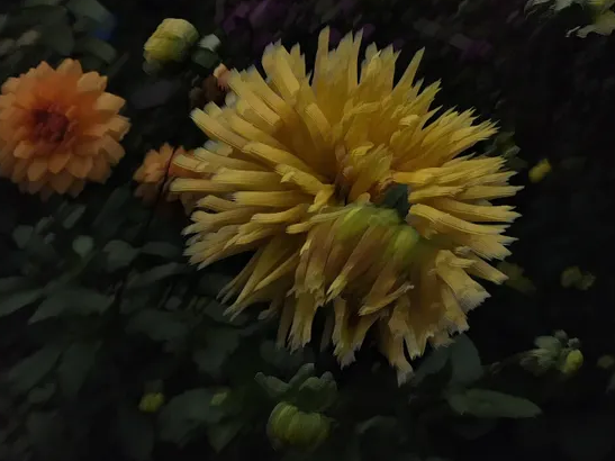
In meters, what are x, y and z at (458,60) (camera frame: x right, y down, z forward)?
(0.15, -0.16, 0.77)

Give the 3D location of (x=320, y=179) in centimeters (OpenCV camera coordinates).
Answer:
(1, -3, 49)

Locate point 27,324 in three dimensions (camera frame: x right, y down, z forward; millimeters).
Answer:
(-258, 86, 737)

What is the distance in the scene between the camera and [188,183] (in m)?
0.52

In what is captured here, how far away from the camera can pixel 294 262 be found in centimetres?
48

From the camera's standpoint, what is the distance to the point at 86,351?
0.64 m

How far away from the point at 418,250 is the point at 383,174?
6 centimetres

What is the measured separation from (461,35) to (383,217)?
0.40 m

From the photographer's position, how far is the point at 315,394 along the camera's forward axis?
1.59 ft

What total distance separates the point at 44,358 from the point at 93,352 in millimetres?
46

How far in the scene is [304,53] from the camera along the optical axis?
767mm

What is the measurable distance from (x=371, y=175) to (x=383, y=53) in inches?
3.6

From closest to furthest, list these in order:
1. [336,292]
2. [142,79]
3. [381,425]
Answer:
1. [336,292]
2. [381,425]
3. [142,79]

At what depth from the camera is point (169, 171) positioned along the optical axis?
0.66 m

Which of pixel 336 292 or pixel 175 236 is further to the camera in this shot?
pixel 175 236

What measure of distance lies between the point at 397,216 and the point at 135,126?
382 millimetres

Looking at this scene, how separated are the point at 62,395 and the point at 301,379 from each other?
0.91 feet

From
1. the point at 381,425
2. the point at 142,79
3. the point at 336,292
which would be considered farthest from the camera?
the point at 142,79

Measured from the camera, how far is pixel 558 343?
1.96ft

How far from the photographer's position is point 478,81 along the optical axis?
0.76m

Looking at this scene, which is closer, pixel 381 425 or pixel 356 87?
pixel 356 87

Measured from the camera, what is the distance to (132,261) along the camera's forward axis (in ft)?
2.20

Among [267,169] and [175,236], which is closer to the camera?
[267,169]
